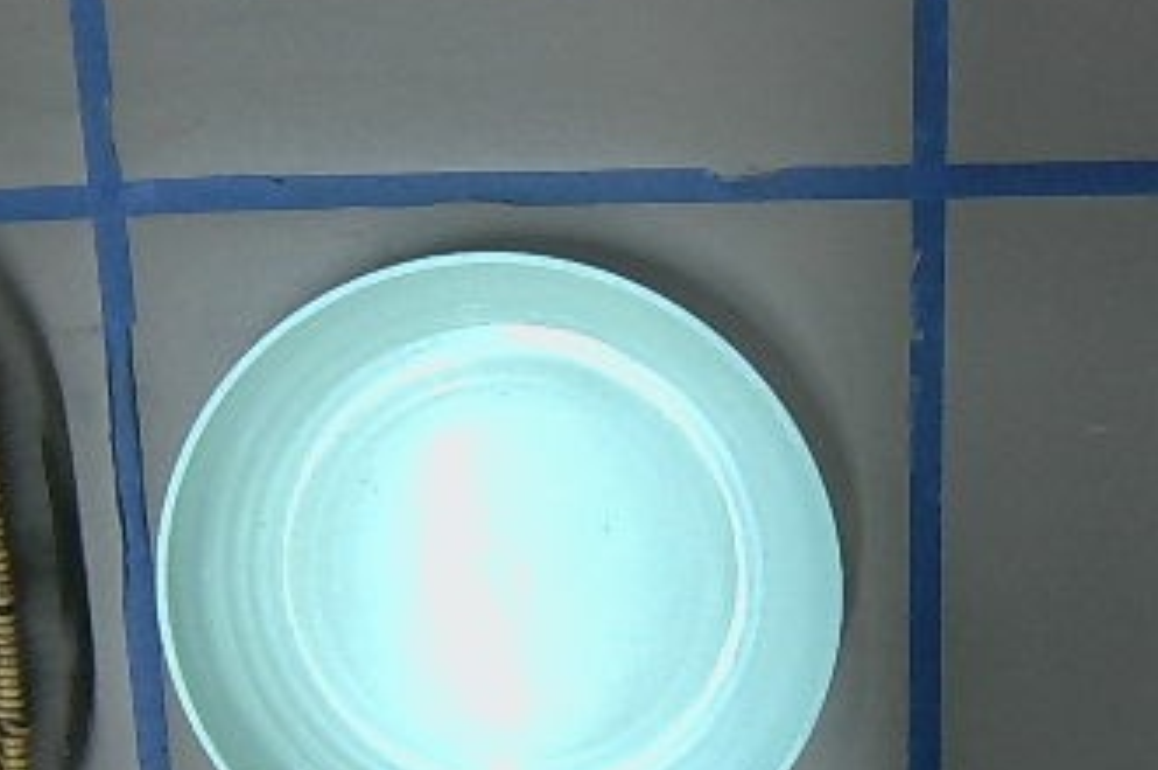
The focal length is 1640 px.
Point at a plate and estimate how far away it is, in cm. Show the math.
Location: (498, 575)
Edges: (209, 399), (792, 761)
Apparent size = sqrt((792 - 209)^2 + (761 - 399)^2) = 686 px
Real size ≈ 19.7 cm
Depth = focal length * real size / apparent size = 1640 * 19.7 / 686 = 47.1 cm
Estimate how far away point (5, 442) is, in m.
0.49
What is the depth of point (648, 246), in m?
0.47
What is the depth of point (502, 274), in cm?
45.8
